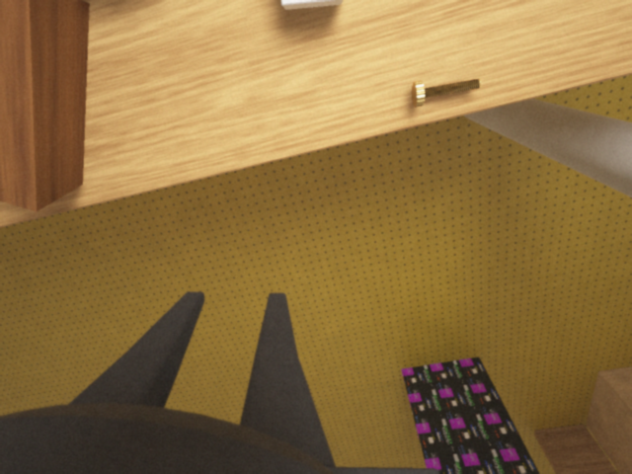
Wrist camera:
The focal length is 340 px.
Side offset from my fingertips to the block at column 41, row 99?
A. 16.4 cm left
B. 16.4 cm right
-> A
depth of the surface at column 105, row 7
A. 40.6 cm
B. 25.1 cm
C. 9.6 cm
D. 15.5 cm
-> B
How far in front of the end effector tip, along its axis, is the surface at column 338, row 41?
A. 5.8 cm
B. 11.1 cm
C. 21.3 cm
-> C
